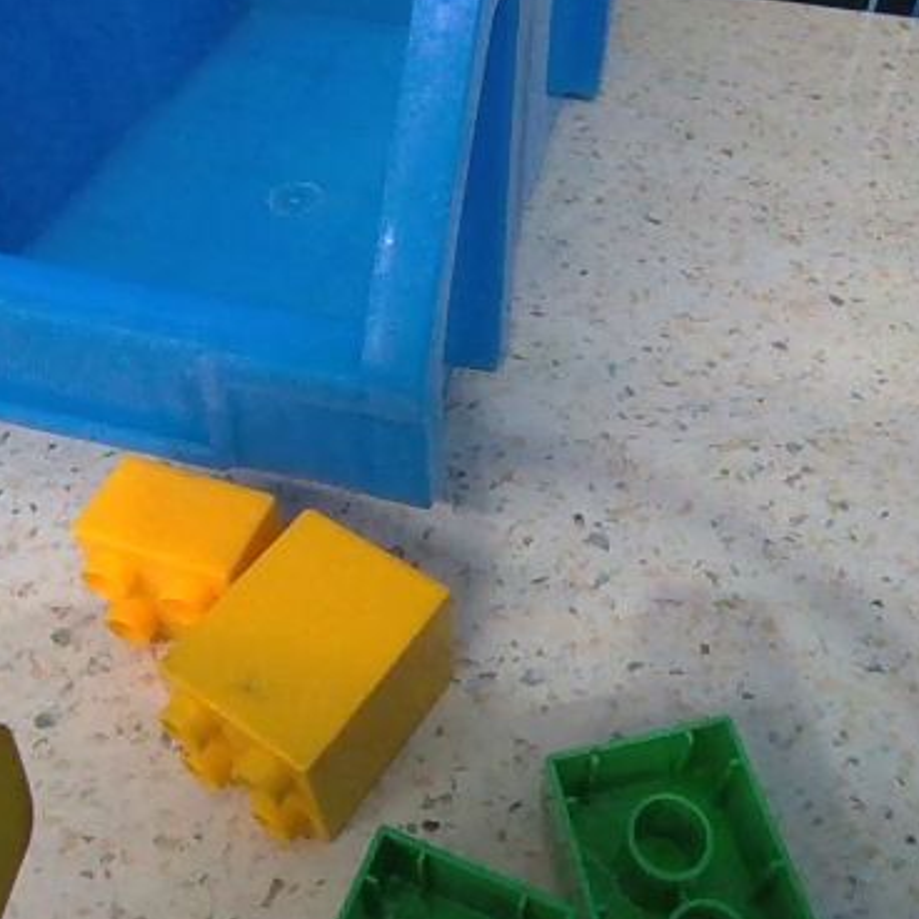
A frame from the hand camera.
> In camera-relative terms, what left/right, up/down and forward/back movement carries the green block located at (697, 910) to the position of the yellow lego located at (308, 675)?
left 5.9 cm, up 3.1 cm, forward 1.2 cm
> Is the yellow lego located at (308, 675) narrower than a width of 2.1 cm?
no
